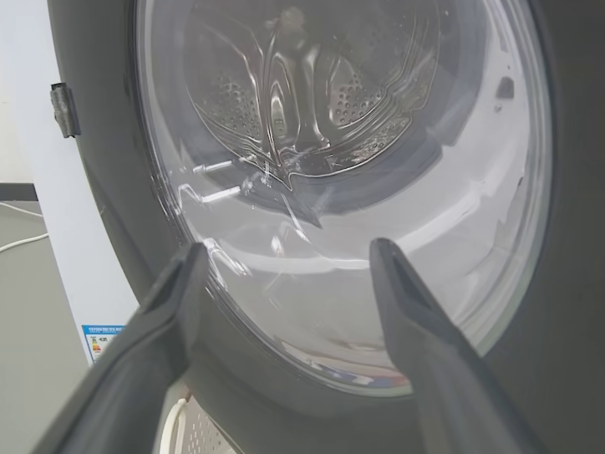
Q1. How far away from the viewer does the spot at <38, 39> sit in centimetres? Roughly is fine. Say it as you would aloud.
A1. Thirty-five centimetres.

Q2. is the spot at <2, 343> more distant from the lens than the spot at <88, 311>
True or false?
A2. True.

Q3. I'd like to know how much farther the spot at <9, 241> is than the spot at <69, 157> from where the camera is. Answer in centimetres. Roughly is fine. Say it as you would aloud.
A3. Fifty-three centimetres.

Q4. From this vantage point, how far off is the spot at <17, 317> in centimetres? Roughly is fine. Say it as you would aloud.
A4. Seventy-five centimetres.

